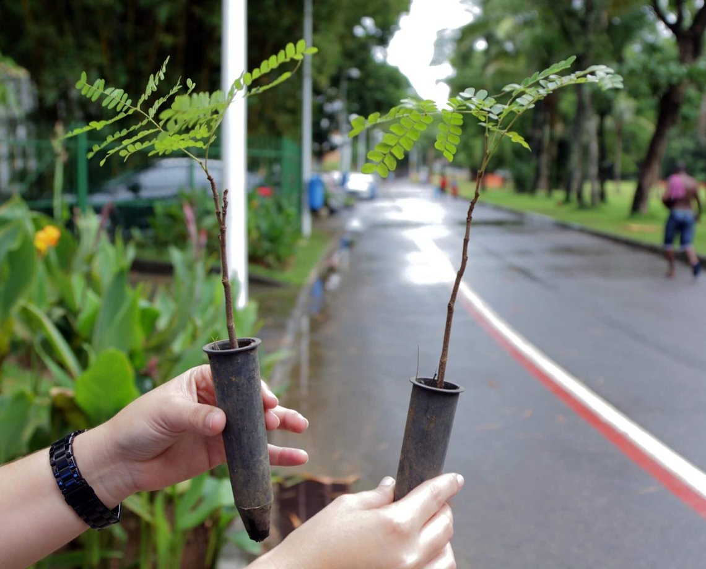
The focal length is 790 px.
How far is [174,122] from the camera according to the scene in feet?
3.49

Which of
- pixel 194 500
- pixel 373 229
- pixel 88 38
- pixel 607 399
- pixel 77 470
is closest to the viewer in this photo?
pixel 77 470

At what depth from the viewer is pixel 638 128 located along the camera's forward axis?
2200 inches

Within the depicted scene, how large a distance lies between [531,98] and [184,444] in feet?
2.76

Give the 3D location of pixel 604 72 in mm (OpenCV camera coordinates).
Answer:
(352, -297, 1104)

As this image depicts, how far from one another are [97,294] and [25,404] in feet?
5.38

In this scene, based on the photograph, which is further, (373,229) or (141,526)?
(373,229)

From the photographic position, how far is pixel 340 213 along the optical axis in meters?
31.4

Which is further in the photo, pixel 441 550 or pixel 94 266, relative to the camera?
pixel 94 266

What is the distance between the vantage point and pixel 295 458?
1403mm

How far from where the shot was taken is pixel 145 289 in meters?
9.48

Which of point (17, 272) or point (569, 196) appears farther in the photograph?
point (569, 196)

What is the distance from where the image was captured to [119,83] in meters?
13.2

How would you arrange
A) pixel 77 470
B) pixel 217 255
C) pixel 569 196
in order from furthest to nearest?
pixel 569 196 > pixel 217 255 > pixel 77 470

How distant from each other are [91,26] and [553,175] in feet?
129

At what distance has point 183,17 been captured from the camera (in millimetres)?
13633

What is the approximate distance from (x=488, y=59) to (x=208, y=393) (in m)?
43.3

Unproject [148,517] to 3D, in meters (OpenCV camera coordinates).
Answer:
(-0.72, 0.82, 2.78)

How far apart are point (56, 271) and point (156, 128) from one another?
2839 millimetres

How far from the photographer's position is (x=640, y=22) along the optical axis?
2512 centimetres

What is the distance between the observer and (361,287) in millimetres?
11695

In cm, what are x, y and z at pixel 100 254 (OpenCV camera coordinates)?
(-133, -16, 416)

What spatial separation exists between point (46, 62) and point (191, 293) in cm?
1155
